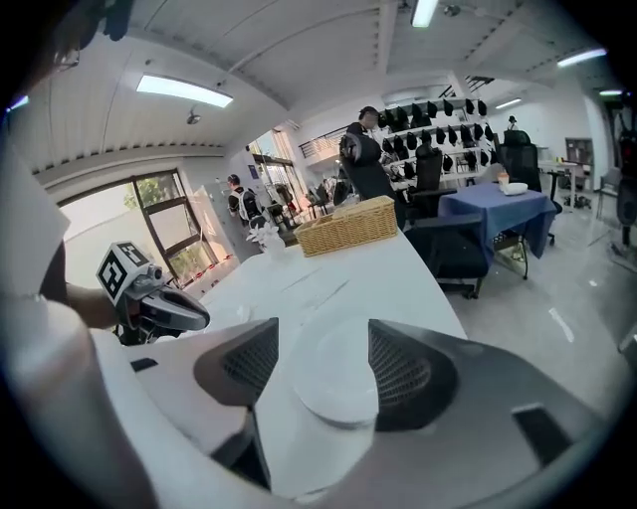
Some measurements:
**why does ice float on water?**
ice floats because it's less dense than liquid water.

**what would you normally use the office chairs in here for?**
they're for sitting on, usually while working at a desk or table.

**Estimate, in the real 3D scene, the distance from the point at <361, 314> to the round glossy white plate at pixel <333, 383>. Use millimetres. Number only.**
104

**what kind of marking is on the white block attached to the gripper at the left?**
a black and white square marker pattern

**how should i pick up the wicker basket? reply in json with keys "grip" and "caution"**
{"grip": "hold it firmly by the rim or sides", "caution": "don't squeeze hard enough to bend the weave, and keep it level in case something's inside"}

**In terms of distance from the camera, by what margin does the point at <322, 259> exceed the point at <389, 343>, in millimetres? Number only.**
364

**How do the point at <211, 281> and the round glossy white plate at pixel <333, 383> compare, which is closer to the camera?**
round glossy white plate at pixel <333, 383>

**What is the depth value of the point at <408, 327>, in millimetres? Number only.**
70

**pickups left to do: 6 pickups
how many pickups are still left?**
6 pickups

